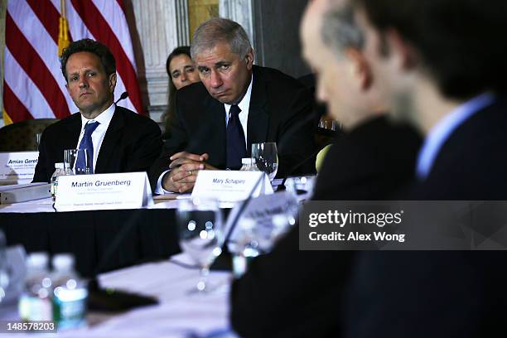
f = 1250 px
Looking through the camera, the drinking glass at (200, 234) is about 2.26 metres away.
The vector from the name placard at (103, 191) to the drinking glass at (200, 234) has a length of 1.05 metres.
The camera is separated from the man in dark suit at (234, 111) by 3.77 metres.
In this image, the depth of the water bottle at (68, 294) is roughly 2.10 metres.
